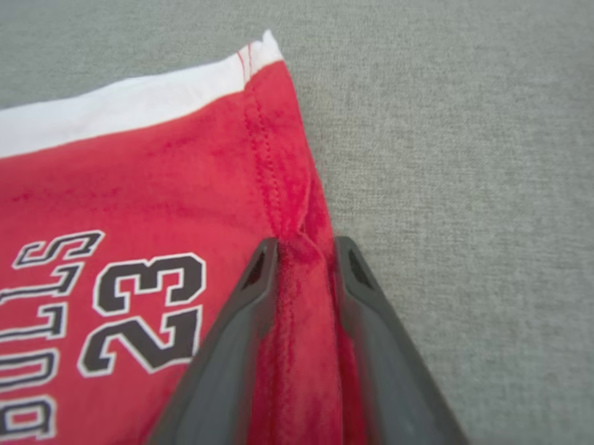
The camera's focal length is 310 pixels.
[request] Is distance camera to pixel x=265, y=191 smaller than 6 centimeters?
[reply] no
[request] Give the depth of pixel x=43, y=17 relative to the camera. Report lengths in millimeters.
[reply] Maybe 169 millimeters.
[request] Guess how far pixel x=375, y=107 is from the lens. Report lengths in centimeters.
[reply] It's 12 centimeters away.
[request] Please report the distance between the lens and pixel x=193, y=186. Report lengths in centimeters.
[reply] Around 10 centimeters.
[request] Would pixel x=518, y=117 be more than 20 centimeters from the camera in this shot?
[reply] no
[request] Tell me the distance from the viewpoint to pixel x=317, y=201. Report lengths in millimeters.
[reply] Roughly 98 millimeters.
